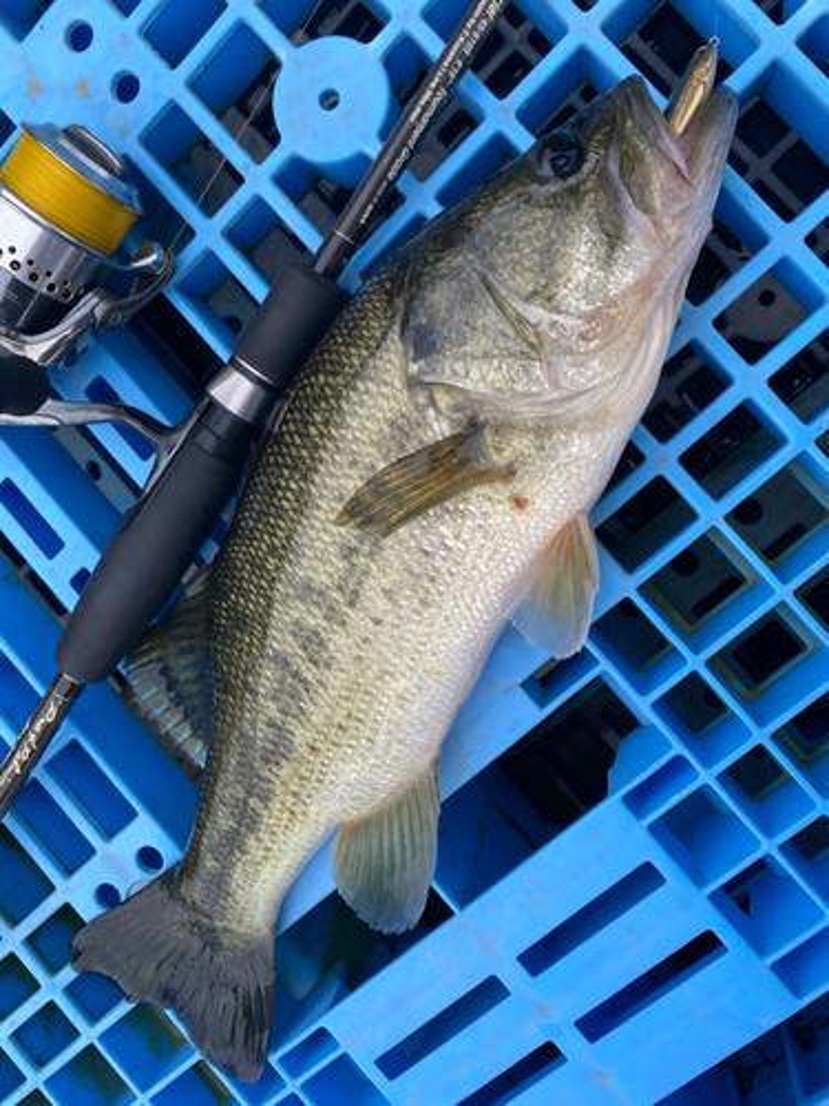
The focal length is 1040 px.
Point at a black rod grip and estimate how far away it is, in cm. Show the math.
Pixel: (151, 554)
Opposite edges: (71, 677), (244, 425)
Apparent size = sqrt((244 - 71)**2 + (677 - 425)**2) = 306 px
True size ~ 11.2 cm
Distance from the camera = focal length * true size / apparent size = 1040 * 11.2 / 306 = 38.1 cm
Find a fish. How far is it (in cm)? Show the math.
Pixel: (410, 547)
Opposite edges: (171, 1007), (648, 96)
Apparent size = sqrt((648 - 171)**2 + (1007 - 96)**2) = 1028 px
True size ~ 36.4 cm
Distance from the camera = focal length * true size / apparent size = 1040 * 36.4 / 1028 = 36.8 cm
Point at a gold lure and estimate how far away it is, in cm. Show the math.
Pixel: (693, 89)
Opposite edges: (675, 133), (715, 36)
Apparent size = sqrt((715 - 675)**2 + (133 - 36)**2) = 105 px
True size ~ 3.3 cm
Distance from the camera = focal length * true size / apparent size = 1040 * 3.3 / 105 = 32.7 cm
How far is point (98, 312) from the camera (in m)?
0.388
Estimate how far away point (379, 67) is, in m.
0.382
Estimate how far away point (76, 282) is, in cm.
38.2
